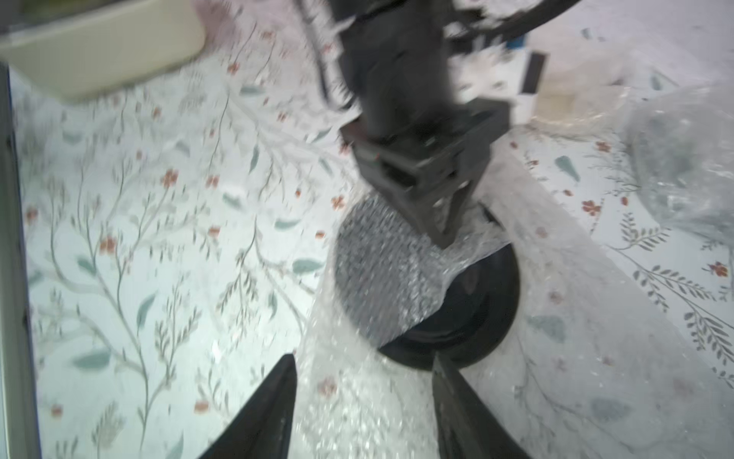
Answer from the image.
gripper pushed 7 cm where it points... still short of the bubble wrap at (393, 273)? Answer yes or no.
yes
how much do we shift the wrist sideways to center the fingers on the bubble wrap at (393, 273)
2.5 cm right
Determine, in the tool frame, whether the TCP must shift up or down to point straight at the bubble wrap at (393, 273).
down
